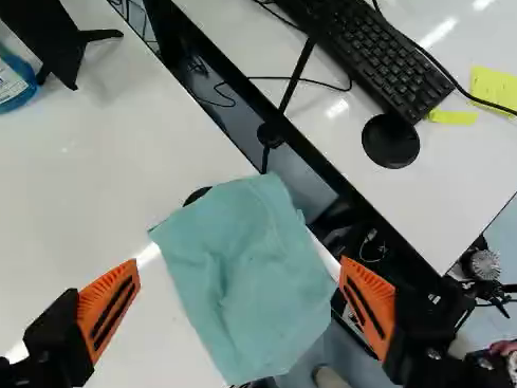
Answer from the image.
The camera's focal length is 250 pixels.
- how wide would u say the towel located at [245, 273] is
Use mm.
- Probably around 191 millimetres.
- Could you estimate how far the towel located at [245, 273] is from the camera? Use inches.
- 12.6 inches, roughly.
